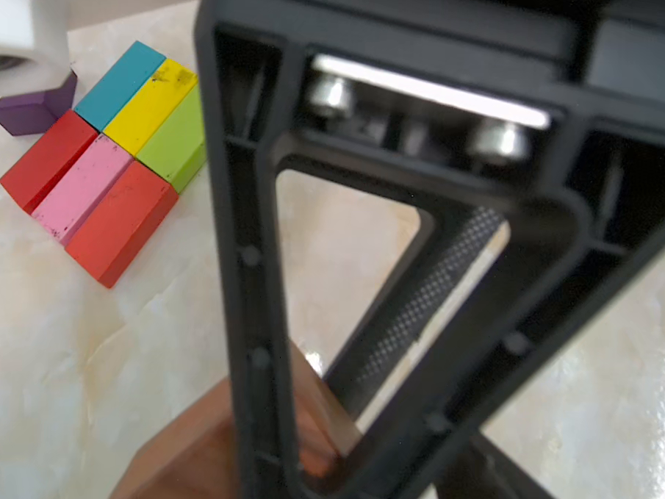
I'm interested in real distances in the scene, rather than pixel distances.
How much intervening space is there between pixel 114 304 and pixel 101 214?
0.04 metres

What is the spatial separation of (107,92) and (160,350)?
0.15 meters

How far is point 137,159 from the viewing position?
0.26 meters

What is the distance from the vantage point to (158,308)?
0.24 metres

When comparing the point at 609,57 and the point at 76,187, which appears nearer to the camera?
the point at 609,57

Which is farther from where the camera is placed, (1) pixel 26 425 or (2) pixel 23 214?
(2) pixel 23 214

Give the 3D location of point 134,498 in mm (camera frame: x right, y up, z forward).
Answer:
(-35, -40, 87)

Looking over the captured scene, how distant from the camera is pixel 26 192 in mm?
253

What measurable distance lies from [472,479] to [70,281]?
0.22m

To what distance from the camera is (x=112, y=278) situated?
24.4 cm

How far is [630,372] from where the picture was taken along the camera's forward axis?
0.23m

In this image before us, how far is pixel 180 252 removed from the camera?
0.830 ft

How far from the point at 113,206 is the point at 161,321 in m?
0.06

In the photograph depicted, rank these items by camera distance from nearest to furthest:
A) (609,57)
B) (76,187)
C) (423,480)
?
(609,57) < (423,480) < (76,187)

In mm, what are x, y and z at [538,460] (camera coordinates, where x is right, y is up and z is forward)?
(70, -69, 220)

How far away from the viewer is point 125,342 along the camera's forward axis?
0.24 metres

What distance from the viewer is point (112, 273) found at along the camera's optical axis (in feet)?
0.79
